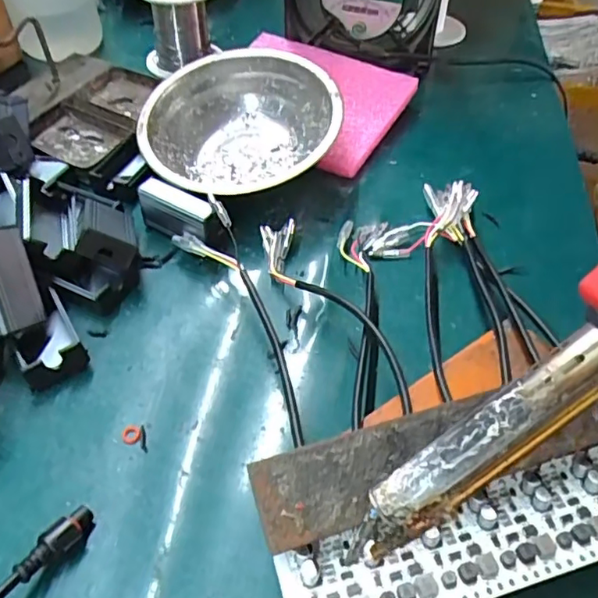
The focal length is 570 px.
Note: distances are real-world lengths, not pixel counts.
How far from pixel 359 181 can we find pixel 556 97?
0.206 meters

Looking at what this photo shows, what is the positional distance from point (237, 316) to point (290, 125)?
16.0 centimetres

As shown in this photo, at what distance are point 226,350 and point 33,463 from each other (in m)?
0.102

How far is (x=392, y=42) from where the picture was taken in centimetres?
45.5

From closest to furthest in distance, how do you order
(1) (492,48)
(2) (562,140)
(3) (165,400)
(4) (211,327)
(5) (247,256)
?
(3) (165,400)
(4) (211,327)
(5) (247,256)
(2) (562,140)
(1) (492,48)

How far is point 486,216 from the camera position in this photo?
0.361 meters

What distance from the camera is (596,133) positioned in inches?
41.88

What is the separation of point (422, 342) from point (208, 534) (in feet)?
0.466

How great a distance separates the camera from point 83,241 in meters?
0.292

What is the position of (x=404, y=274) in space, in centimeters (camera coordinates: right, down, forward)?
(6.2, -1.4, 33.0)

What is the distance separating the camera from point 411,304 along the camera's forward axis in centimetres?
31.6

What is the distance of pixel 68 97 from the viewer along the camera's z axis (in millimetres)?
415

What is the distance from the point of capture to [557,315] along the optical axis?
310mm

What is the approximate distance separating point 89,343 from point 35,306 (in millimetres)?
32

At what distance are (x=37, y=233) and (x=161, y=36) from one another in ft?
0.774

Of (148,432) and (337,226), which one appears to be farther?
(337,226)

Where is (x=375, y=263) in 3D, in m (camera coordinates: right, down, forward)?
(0.045, -0.021, 0.334)

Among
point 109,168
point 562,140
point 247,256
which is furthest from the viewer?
point 562,140

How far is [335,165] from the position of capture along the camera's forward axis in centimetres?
38.8

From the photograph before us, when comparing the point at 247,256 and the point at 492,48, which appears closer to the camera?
the point at 247,256

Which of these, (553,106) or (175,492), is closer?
(175,492)

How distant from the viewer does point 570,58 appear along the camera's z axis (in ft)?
3.689

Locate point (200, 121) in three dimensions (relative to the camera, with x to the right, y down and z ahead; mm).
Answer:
(-70, -127, 404)
